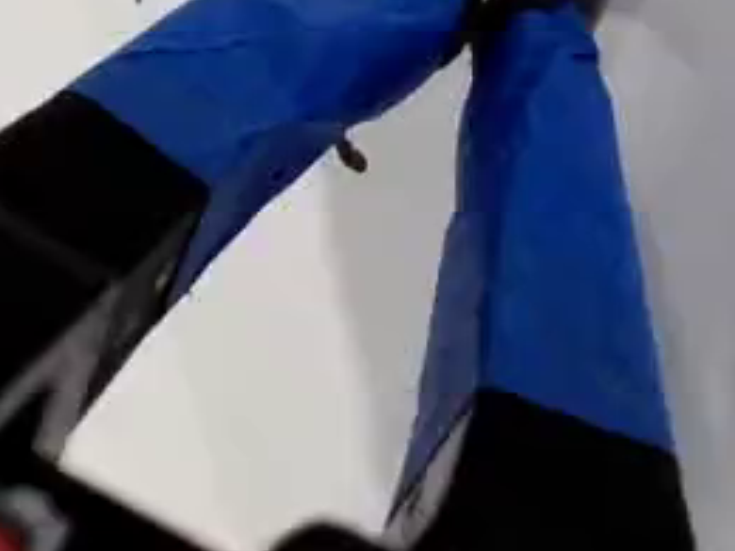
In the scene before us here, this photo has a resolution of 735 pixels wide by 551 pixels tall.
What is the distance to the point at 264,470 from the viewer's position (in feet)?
0.753

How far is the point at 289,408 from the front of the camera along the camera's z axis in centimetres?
22.3

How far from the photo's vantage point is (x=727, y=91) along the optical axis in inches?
6.38

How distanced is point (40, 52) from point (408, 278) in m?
0.074

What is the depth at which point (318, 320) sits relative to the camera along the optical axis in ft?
0.705

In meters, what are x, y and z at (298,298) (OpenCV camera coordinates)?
(-0.011, 0.003, 0.216)

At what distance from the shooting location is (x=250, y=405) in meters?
0.228

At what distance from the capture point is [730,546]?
0.178 meters

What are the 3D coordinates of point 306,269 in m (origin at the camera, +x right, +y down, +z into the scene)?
(-0.009, -0.001, 0.213)

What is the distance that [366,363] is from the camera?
0.212m

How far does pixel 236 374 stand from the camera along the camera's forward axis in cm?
22.7

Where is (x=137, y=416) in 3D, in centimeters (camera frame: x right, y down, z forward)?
(-3.8, 2.3, 24.1)

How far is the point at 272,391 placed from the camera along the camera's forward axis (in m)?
0.224
